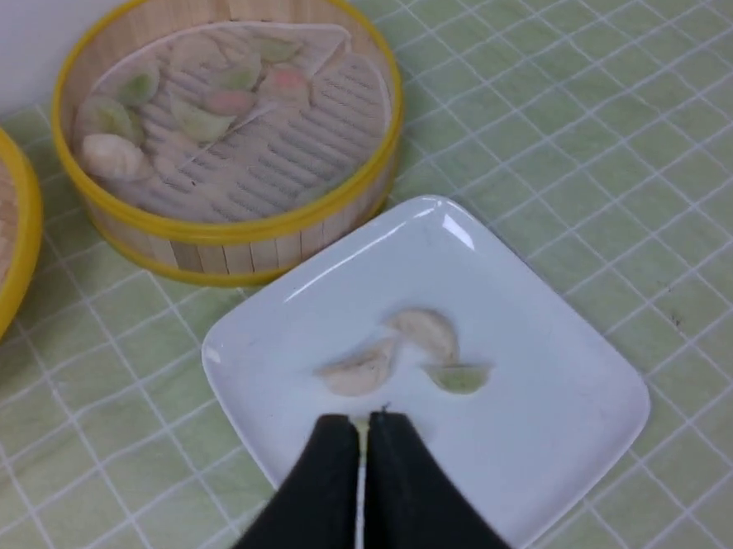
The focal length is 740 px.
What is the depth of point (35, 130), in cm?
62.3
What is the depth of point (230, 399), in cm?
48.7
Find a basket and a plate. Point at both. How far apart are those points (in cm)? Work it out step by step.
Basket: pixel (219, 254), depth ≈ 51.3 cm
Plate: pixel (527, 440), depth ≈ 49.0 cm
Difference in the image plane ≈ 24.0 cm
Depth difference = 51.3 − 49.0 = 2.3 cm
Distance = √(difference in the image plane² + depth difference²) = √(24.0² + 2.3²) = 24.1 cm
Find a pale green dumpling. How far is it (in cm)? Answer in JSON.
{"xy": [138, 89], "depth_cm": 59.3}
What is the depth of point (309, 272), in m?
0.539
